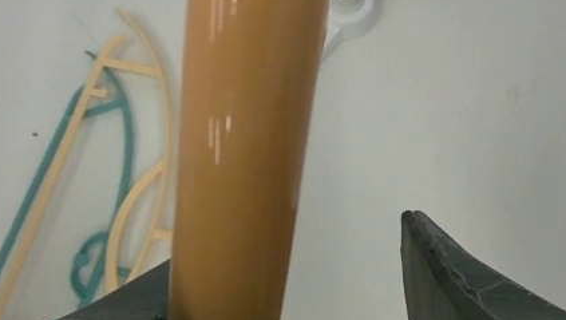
What distance separates point (151, 72) from the camera? Give it in centimeters. -> 58.3
Give me the difference in range between point (54, 173) and point (313, 4), the first being farther. Give it in centimeters. -> 48.4
Range to point (368, 268)? Give it in centimeters. -> 49.0
Can you tell how far point (386, 143) is from the camera? Give it in centimeters. -> 52.8
Estimate the distance from the camera to point (327, 234). Give it in centimeters. -> 50.5
If I'm looking through this camera, how far away is point (451, 315)? Give it in centimeters. -> 8.5
